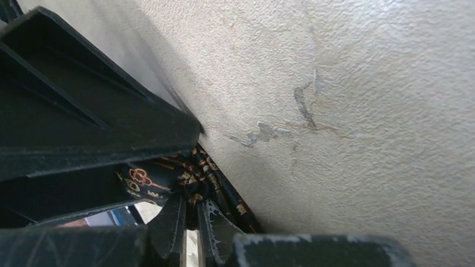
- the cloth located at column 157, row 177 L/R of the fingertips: left
